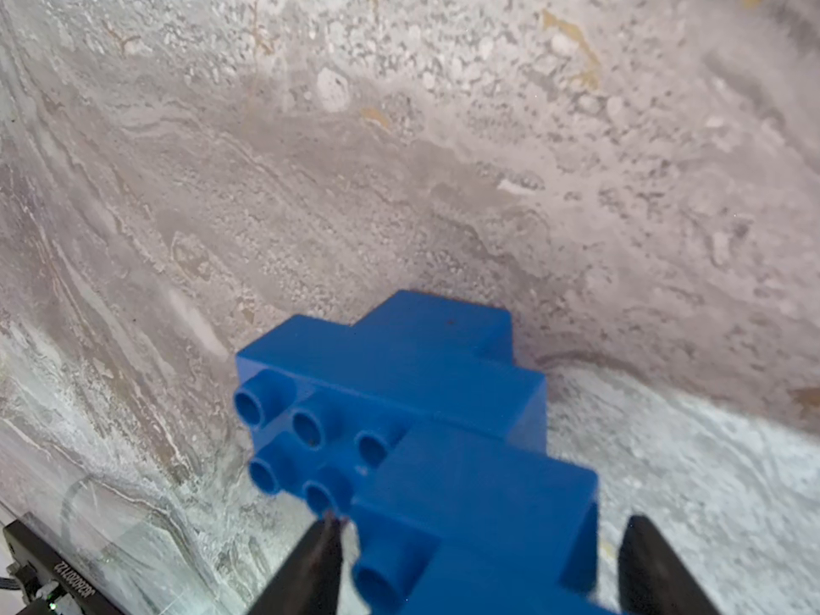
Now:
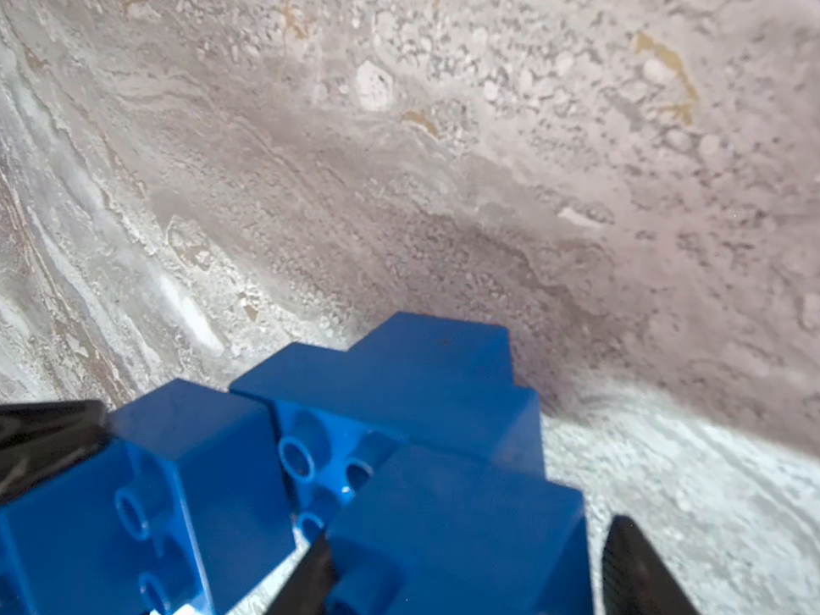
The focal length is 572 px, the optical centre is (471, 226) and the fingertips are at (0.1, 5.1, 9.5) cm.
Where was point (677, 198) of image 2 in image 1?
[594, 158]
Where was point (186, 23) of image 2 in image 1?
[174, 53]
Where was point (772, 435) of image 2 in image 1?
[704, 373]
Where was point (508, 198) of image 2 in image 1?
[454, 177]
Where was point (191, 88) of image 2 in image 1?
[181, 112]
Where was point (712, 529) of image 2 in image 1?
[666, 473]
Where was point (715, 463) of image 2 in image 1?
[659, 407]
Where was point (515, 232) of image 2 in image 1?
[463, 208]
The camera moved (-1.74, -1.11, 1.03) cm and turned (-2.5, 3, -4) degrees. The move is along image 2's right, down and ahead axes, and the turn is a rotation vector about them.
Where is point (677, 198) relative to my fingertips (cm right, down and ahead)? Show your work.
In image 1: (594, 158)
Lens distortion: small
Corrected for the turn = (594, 158) rotated by (2.5, -3, 4) degrees = (569, 141)
Shift in x = 569 − 677 = -108 px
Pixels from centre = 569 − 471 = 98 px
Depth = (focal length × move right − pixels from centre × move ahead) ÷ shift = (572 × (-1.74) − 98 × 1.03) ÷ (-108) = (-995.28 − 100.94) ÷ (-108) = -1096.22 ÷ (-108) = 10.2 cm
Right of the camera = (x − centre x) × depth ÷ focal length = (677 − 471) × 10.2 ÷ 572 = 3.7 cm
Down from the camera = (y − centre y) × depth ÷ focal length = (198 − 226) × 10.2 ÷ 572 = -0.5 cm
From the fingertips = (right, down, depth) − fingertips = (3.7, -0.5, 10.2) − (0.1, 5.1, 9.5) = (3.6, -5.6, 0.7) cm
If I closed now, would that point be between the fingertips? no
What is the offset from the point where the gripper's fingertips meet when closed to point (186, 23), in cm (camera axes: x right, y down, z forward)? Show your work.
In image 1: (174, 53)
Lens distortion: small
Corrected for the turn = (174, 53) rotated by (2.5, -3, 4) degrees = (144, -3)
Shift in x = 144 − 186 = -42 px
Pixels from centre = 144 − 471 = -327 px
Depth = (focal length × move right − pixels from centre × move ahead) ÷ shift = (572 × (-1.74) − (-327) × 1.03) ÷ (-42) = (-995.28 − (-336.81)) ÷ (-42) = -658.47 ÷ (-42) = 15.7 cm
Right of the camera ≈ -7.8 cm
Down from the camera ≈ -5.2 cm
From the fingertips = (right, down, depth) − fingertips = (-7.8, -5.2, 15.7) − (0.1, 5.1, 9.5) = (-7.9, -10.3, 6.2) cm
If I closed now, would that point be between the fingertips? no
